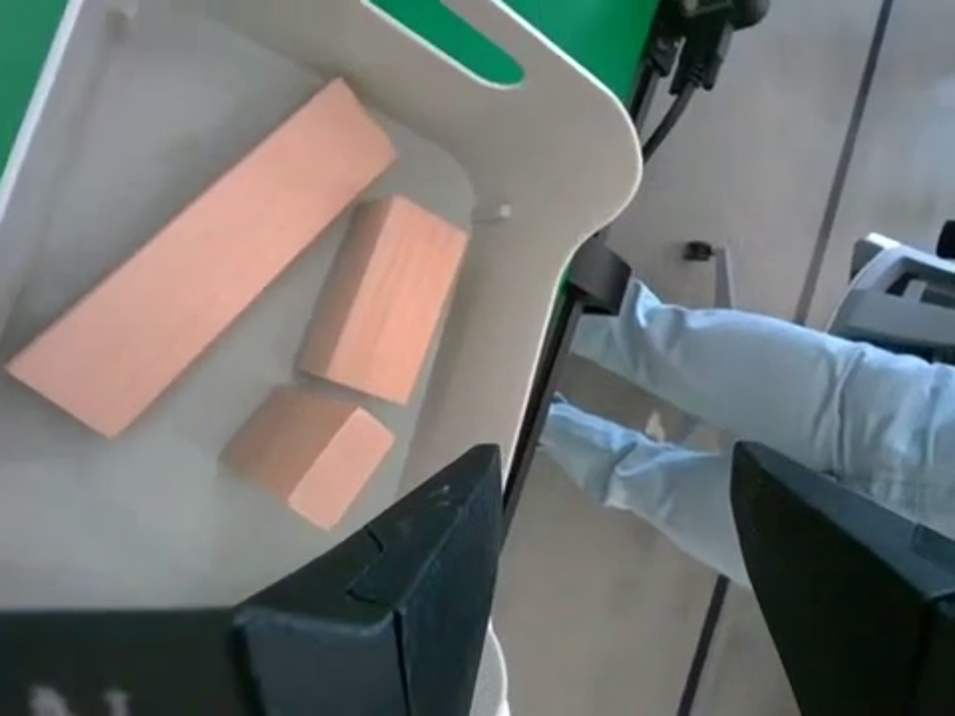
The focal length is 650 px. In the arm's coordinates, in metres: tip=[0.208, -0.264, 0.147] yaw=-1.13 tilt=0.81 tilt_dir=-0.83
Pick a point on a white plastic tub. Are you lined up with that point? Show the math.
White plastic tub: at (70, 518)
Spot straight below the gripper: (305, 390)
Offset right in the image ≈ -0.060 m
Offset up in the image ≈ -0.028 m
Image right, in the arm's axes = (cos(yaw), sin(yaw)) = (cos(-1.13), sin(-1.13)) = (0.427, -0.904)
Image up, in the arm's axes = (-sin(yaw), cos(yaw)) = (0.904, 0.427)
Move = offset right * image right + offset up * image up = -0.060 * (0.427, -0.904) + (-0.028) * (0.904, 0.427) = (-0.051, 0.042) m
Target = tip + move = (0.208, -0.264) + (-0.051, 0.042) = (0.157, -0.222) m
Distance to move = sqrt((-0.051)^2 + 0.042^2) = 0.066 m
Lined up (within 0.02 m)? 0.066 >= 0.02, so no
